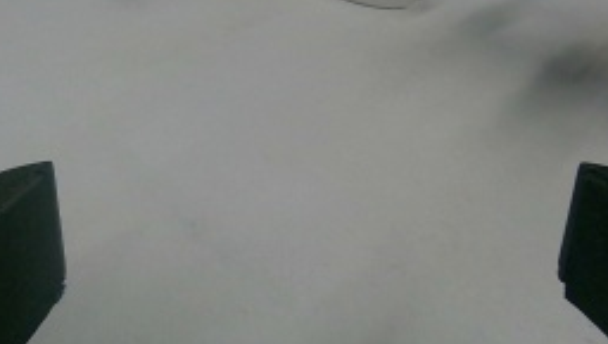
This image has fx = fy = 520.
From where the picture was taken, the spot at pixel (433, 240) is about 0.217 m away.
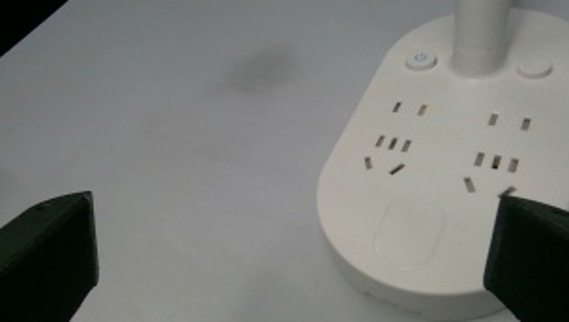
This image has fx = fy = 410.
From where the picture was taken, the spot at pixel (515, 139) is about 0.183 m away.
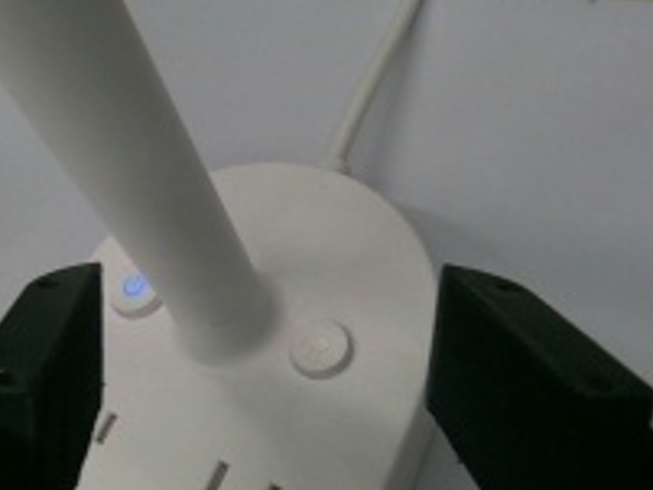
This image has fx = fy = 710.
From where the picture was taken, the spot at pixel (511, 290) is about 0.098 m away.
